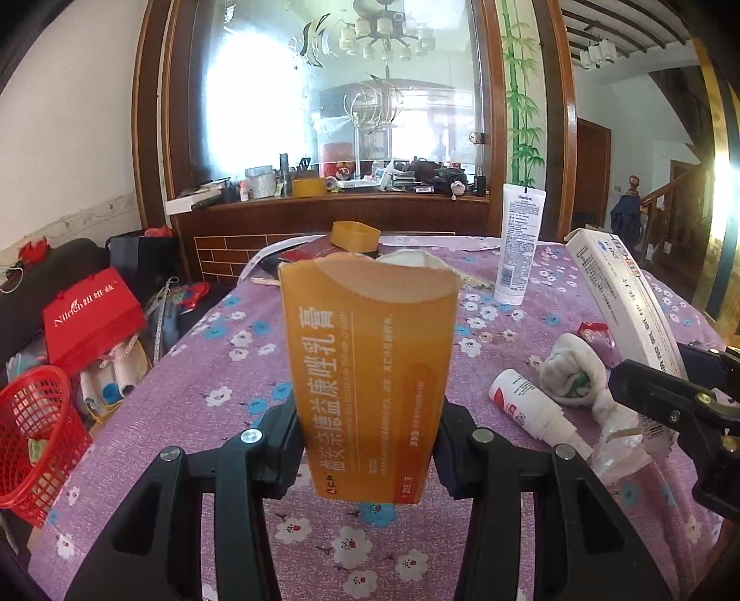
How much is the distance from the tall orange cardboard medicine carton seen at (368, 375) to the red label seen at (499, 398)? Roughly 166 millimetres
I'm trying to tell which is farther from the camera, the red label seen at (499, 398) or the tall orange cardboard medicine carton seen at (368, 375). The red label
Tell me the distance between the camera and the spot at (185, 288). Roughly 919 millimetres
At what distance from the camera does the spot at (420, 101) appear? Roughly 762 millimetres
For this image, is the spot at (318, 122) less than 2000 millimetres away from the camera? Yes
